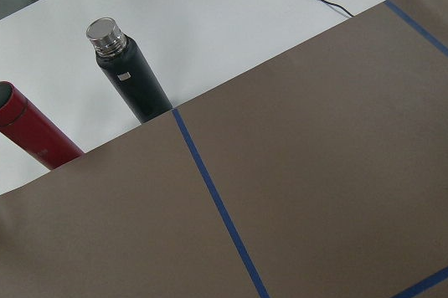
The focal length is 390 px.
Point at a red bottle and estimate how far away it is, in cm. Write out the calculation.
Location: (23, 131)
Edges: (14, 143), (42, 113)
Apparent size = √((42 - 14)² + (143 - 113)²) = 41 px
True size ≈ 6.2 cm
Depth = focal length × true size / apparent size = 390 × 6.2 / 41 = 59.0 cm
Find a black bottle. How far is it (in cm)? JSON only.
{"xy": [128, 74], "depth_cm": 62.0}
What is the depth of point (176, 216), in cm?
54.0
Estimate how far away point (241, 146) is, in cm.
57.4
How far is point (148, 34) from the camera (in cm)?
90.9
